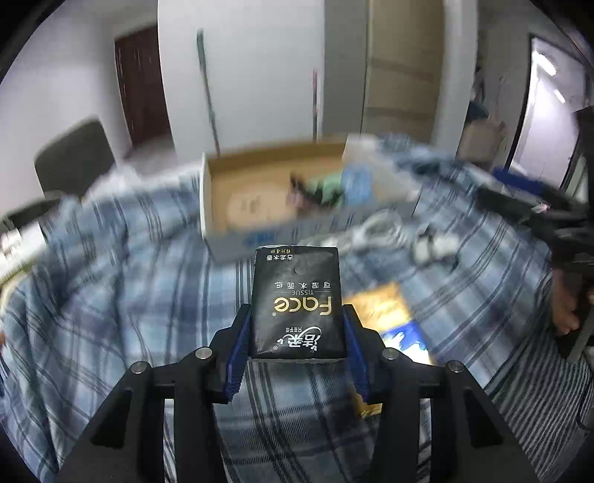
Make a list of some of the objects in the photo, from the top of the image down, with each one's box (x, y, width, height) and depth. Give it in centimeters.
1. cardboard box: [200, 137, 218, 126], 32.4 cm
2. blue plastic packet: [341, 164, 34, 42], 25.6 cm
3. white cable: [300, 210, 110, 43], 23.4 cm
4. small white object: [411, 234, 49, 32], 20.3 cm
5. yellow and blue packet: [343, 282, 90, 135], 14.7 cm

